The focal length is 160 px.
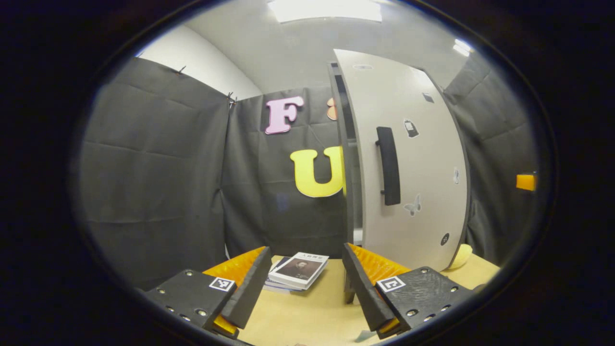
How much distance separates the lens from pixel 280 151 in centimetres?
103.4

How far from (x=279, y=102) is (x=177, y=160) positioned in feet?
2.99

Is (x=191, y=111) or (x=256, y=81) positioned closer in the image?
(x=191, y=111)

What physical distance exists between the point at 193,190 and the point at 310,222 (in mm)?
778

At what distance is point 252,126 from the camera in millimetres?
1109

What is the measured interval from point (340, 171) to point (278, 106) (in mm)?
763

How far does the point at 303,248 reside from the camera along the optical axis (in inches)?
36.26

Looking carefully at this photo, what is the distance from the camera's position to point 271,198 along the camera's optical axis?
98.0 cm

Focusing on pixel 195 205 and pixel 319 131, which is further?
pixel 319 131

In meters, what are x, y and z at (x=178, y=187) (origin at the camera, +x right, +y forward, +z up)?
(-0.736, 0.662, -0.087)

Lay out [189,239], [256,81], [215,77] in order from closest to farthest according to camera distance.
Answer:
[189,239] < [215,77] < [256,81]

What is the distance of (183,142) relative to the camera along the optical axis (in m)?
0.72

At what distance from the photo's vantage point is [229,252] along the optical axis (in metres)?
0.97

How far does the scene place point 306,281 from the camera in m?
0.45

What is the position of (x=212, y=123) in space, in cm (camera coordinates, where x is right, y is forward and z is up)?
(-72.8, 97.8, 45.0)

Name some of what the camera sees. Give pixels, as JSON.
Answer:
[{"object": "wooden table", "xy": [313, 317]}, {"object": "pale cabinet door", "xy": [423, 158]}, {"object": "black vertical handle", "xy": [388, 165]}]

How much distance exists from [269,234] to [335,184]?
58.5 cm

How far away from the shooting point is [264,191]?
3.263 ft
